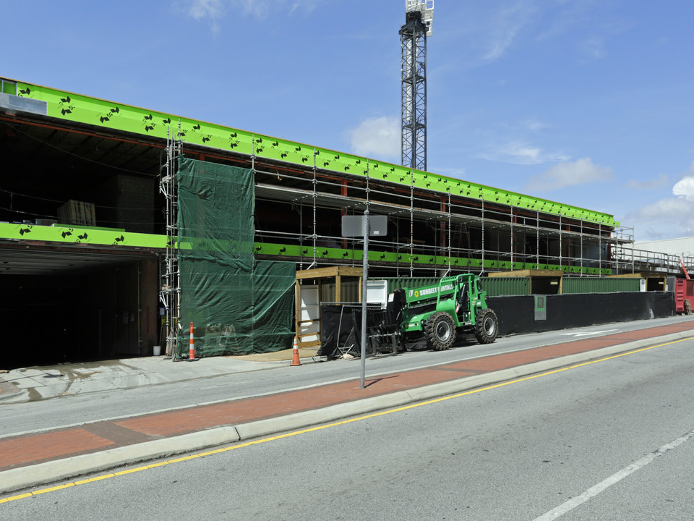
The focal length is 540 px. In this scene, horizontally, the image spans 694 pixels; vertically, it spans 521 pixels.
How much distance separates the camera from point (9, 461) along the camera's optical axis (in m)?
5.93

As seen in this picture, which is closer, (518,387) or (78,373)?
(518,387)

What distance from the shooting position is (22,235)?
16166 mm

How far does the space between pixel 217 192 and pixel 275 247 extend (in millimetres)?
3700

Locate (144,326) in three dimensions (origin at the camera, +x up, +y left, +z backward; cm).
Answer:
(-259, 790, -2081)

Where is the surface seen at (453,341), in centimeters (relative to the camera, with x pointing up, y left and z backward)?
(-286, -378, -1914)

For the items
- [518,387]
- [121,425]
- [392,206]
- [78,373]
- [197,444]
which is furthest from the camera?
[392,206]

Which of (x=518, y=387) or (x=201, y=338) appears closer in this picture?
(x=518, y=387)

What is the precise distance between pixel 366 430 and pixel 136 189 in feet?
63.5

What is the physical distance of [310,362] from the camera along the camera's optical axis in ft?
56.0

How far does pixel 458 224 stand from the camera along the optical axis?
116 ft

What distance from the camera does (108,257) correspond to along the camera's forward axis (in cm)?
2002

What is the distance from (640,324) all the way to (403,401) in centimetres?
2304

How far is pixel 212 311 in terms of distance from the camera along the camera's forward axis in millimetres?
19315

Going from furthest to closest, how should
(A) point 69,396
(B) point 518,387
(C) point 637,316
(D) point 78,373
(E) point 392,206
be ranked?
(C) point 637,316 → (E) point 392,206 → (D) point 78,373 → (A) point 69,396 → (B) point 518,387

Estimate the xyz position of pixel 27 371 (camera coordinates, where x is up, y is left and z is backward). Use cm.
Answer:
(-336, 967, -1602)

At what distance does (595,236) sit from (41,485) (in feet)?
147

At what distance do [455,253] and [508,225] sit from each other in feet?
12.5

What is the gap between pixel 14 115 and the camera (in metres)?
16.7

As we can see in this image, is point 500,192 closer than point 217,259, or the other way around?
point 217,259

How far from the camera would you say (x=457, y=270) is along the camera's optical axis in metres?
33.5

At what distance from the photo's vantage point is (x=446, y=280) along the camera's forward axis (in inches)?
772

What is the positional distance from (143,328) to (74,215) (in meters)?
5.17
